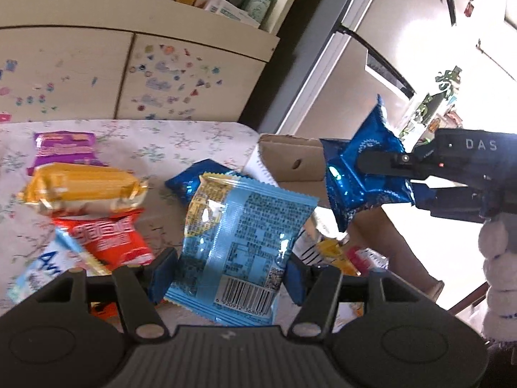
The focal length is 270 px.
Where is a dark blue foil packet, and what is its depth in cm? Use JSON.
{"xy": [356, 172], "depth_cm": 17.6}
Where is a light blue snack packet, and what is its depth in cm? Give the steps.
Pixel: (242, 246)
Edge pixels: (183, 236), (285, 266)
Apparent size = √((285 - 183)² + (266 - 236)²) = 106 px
Real size ≈ 5.2 cm
Depth = focal length · real size / apparent size = 270 · 5.2 / 106 = 13.2 cm
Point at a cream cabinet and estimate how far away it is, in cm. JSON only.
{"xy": [52, 68], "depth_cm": 27.4}
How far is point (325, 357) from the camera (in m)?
0.049
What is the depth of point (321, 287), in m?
0.080
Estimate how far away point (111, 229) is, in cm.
20.5
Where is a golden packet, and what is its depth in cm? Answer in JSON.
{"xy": [81, 187], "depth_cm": 20.3}
